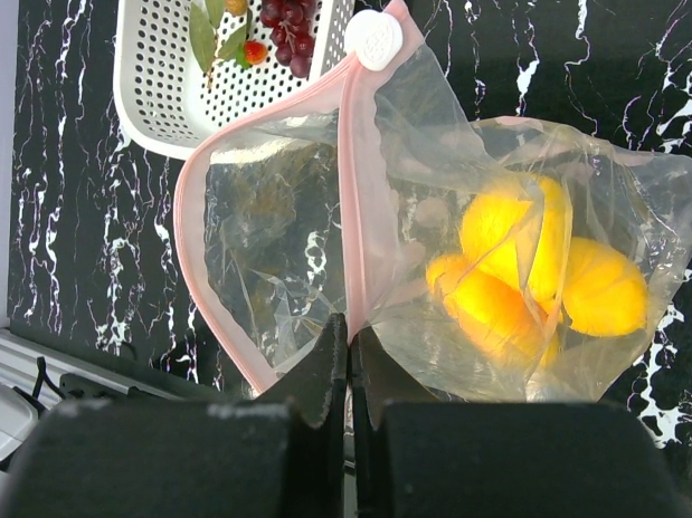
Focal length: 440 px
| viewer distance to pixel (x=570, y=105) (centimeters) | 35 |
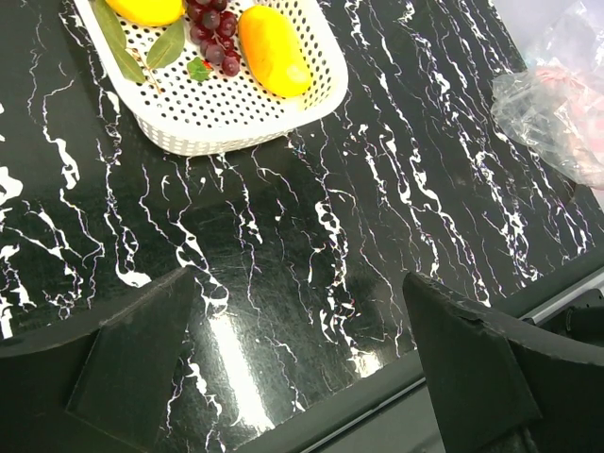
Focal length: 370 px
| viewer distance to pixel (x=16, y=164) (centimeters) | 33 |
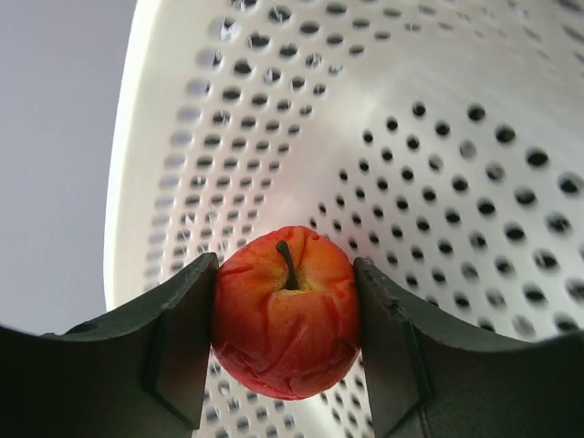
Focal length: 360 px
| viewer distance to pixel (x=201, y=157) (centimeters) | 14 |
